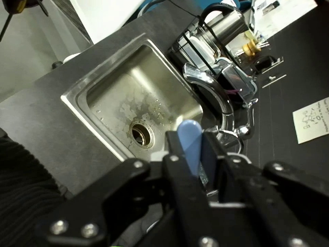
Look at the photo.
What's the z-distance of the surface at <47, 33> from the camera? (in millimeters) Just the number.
1708

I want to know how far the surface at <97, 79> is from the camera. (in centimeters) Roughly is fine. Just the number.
66

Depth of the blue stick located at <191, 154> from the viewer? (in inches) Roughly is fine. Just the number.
7

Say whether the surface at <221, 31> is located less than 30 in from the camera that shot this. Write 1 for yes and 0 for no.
0

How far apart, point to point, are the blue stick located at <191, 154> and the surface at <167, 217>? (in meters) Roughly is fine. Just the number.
0.08

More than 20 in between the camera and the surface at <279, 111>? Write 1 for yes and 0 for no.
1

